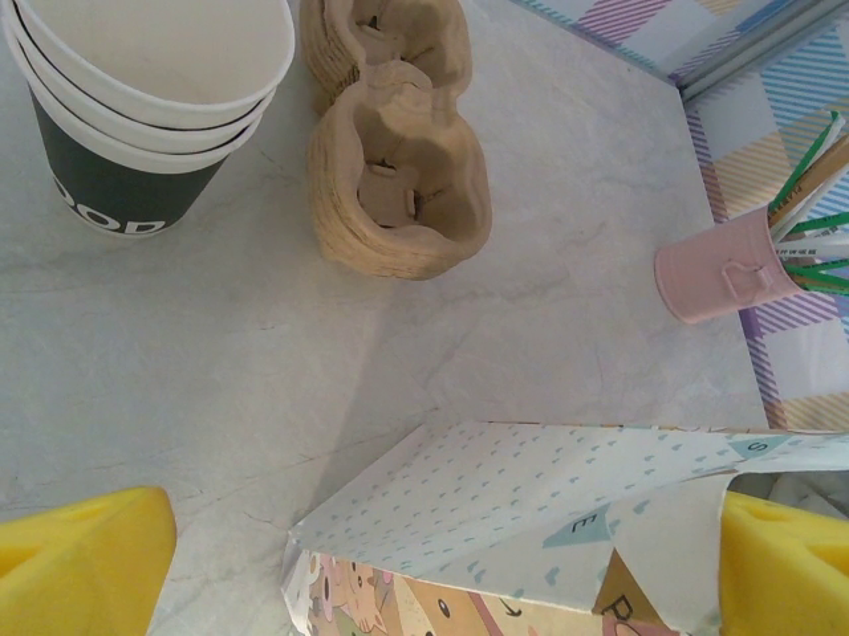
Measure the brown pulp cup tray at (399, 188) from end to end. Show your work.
True size: about 12.7 cm
Edge pixels: (383, 66), (410, 279)
Size in the image = sqrt((410 - 383)^2 + (279 - 66)^2) = 215 px
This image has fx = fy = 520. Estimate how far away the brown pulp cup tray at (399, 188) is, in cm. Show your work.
Distance = focal length * true size / size in the image = 520 * 12.7 / 215 = 30.7 cm
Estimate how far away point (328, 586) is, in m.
0.228
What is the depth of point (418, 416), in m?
0.349
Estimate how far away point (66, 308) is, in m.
0.254
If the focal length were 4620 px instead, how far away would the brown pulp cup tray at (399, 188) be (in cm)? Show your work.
Distance = focal length * true size / size in the image = 4620 * 12.7 / 215 = 272.9 cm
